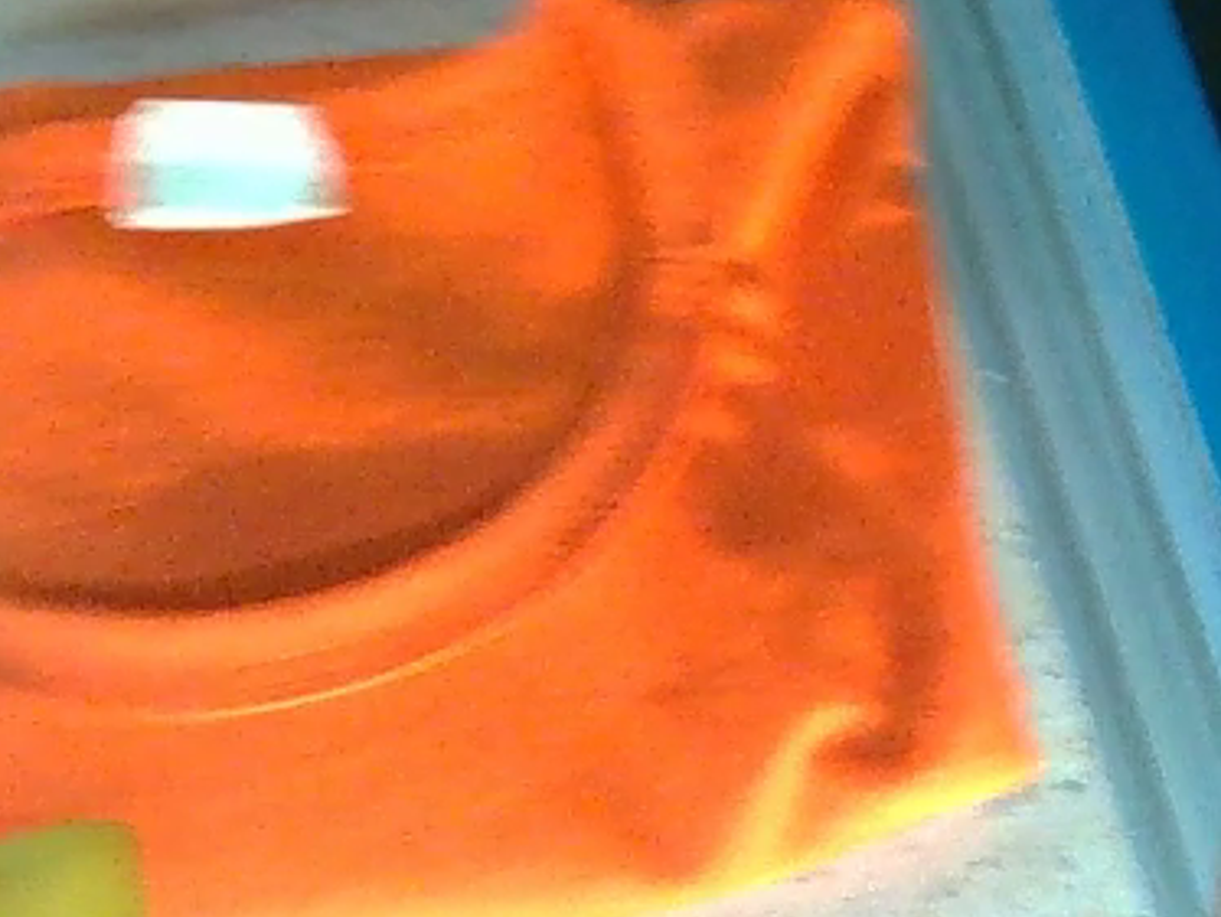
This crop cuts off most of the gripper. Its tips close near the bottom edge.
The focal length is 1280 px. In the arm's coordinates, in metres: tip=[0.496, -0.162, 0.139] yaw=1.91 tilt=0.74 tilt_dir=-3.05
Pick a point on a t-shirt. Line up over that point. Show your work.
T-shirt: pixel (331, 566)
Going straight down, the gripper lands at: (536, 816)
Offset right in the image ≈ -0.032 m
Offset up in the image ≈ 0.037 m
Image right, in the arm's axes = (cos(yaw), sin(yaw)) = (cos(1.91), sin(1.91)) = (-0.333, 0.943)
Image up, in the arm's axes = (-sin(yaw), cos(yaw)) = (-0.943, -0.333)
Move = offset right · image right + offset up · image up = -0.032 · (-0.333, 0.943) + 0.037 · (-0.943, -0.333) = (-0.024, -0.042) m
Target = tip + move = (0.496, -0.162) + (-0.024, -0.042) = (0.472, -0.204) m
Distance to move = √((-0.024)² + (-0.042)²) = 0.048 m
Lined up already (within 0.02 m)? 0.048 ≥ 0.02, so no
